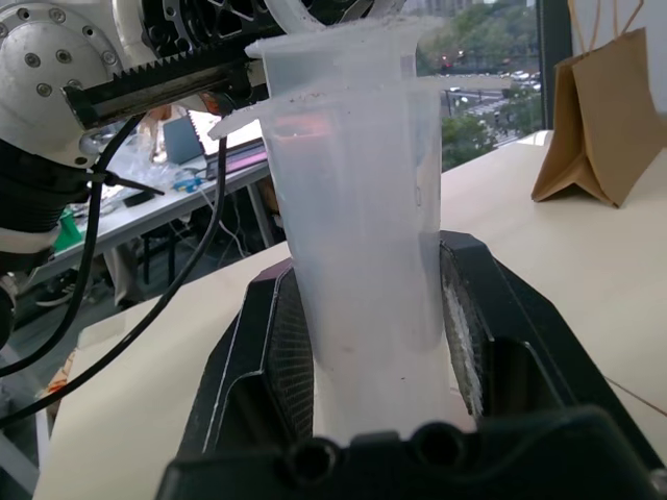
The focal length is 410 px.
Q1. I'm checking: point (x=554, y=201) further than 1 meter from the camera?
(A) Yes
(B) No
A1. B

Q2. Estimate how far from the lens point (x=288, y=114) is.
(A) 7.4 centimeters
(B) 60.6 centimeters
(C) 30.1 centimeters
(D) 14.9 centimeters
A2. A

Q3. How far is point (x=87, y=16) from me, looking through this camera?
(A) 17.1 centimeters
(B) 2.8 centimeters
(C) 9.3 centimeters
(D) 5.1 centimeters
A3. A

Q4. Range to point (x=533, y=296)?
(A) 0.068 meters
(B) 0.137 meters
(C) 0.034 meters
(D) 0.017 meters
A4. A

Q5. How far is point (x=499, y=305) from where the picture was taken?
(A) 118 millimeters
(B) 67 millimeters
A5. B

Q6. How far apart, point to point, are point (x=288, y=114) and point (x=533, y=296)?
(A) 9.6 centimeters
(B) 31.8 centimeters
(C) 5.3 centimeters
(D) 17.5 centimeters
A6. C

